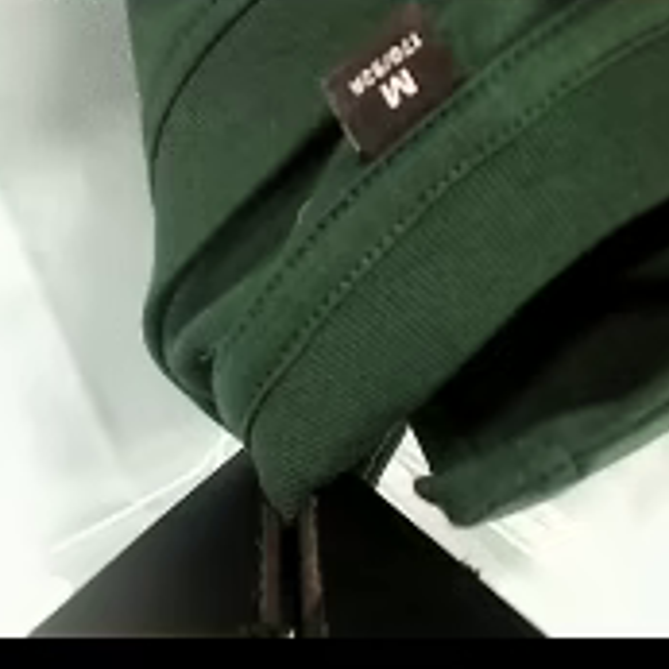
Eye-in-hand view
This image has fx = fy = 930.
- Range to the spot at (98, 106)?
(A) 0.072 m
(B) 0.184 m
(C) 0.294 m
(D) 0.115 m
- (B)
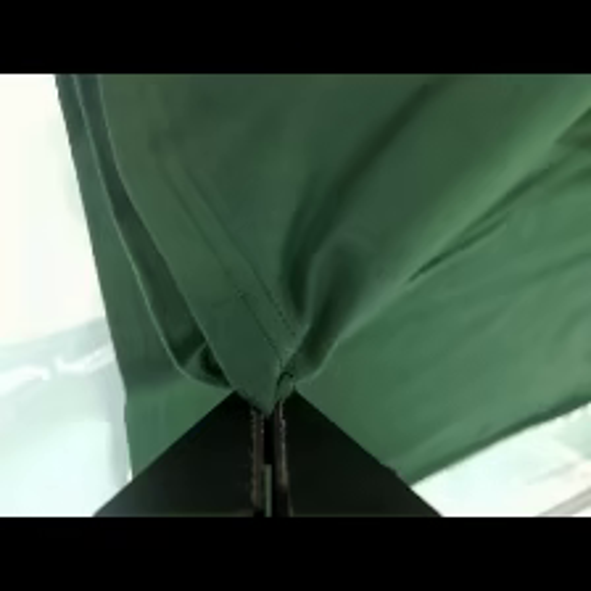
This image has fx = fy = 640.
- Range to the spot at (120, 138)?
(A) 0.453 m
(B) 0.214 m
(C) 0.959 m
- (B)
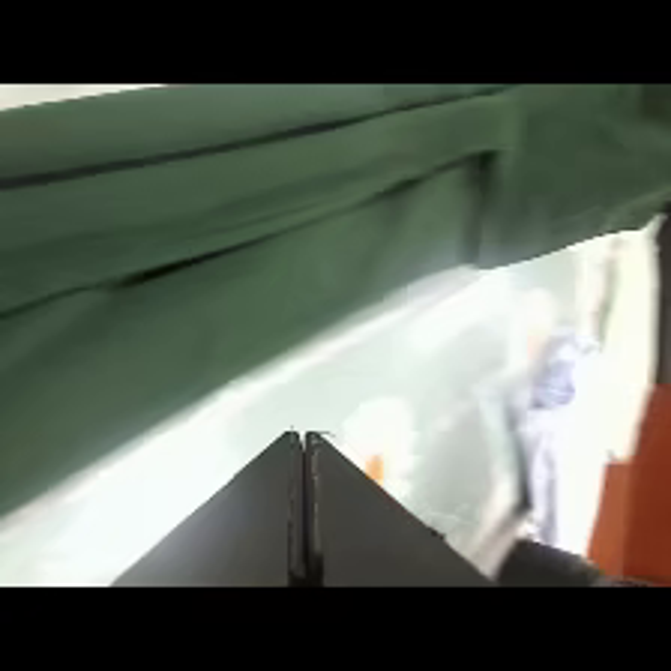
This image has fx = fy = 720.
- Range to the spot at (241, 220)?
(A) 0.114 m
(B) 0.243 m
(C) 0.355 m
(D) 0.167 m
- (C)
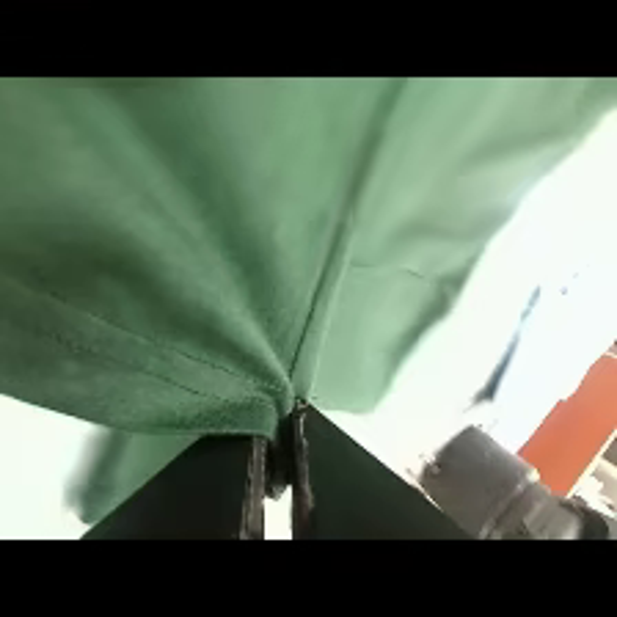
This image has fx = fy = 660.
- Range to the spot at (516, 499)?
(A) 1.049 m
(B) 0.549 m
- (B)
